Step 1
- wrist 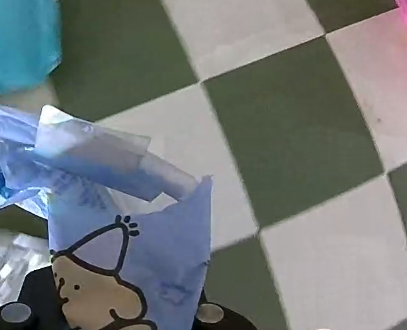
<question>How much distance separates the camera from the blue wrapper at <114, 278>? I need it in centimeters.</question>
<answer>7.9</answer>
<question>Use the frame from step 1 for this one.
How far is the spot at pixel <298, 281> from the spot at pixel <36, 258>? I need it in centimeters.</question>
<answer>12.6</answer>
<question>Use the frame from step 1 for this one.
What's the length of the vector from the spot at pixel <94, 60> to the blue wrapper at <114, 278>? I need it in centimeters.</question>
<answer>13.6</answer>
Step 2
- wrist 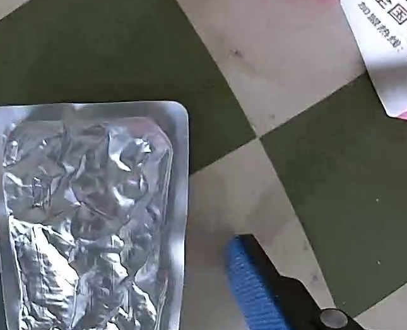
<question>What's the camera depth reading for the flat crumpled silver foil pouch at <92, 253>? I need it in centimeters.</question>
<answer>11.1</answer>
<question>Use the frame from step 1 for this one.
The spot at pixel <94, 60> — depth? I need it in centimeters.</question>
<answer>18.5</answer>
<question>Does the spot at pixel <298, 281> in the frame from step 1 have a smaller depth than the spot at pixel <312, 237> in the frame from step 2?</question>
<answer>no</answer>
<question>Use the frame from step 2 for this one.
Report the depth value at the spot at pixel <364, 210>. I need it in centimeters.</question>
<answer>13.2</answer>
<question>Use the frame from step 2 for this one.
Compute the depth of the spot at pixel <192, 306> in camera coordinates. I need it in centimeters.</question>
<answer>13.1</answer>
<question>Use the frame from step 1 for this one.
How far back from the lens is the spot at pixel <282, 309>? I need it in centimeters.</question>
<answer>17.4</answer>
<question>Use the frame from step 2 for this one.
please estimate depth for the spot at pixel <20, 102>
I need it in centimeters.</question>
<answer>11.9</answer>
